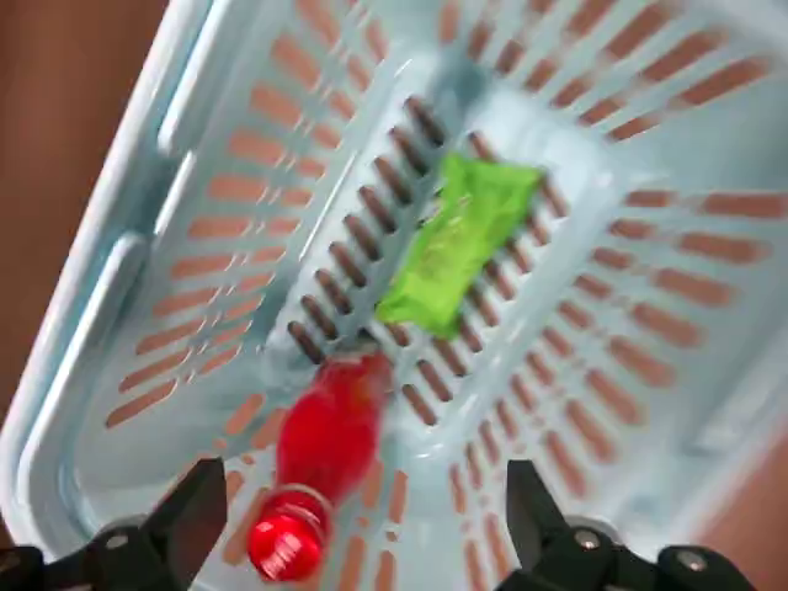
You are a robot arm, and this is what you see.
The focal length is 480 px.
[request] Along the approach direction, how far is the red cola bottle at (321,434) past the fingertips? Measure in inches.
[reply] 2.2 inches.
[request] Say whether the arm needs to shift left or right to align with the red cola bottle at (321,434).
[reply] Left.
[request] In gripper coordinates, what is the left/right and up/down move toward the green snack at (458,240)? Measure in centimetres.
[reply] Right: 4.6 centimetres, up: 7.3 centimetres.
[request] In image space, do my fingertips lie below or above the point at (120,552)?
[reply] Above.
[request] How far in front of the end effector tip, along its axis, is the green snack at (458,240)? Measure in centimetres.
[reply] 14.5 centimetres.
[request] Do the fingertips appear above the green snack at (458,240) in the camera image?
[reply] No.
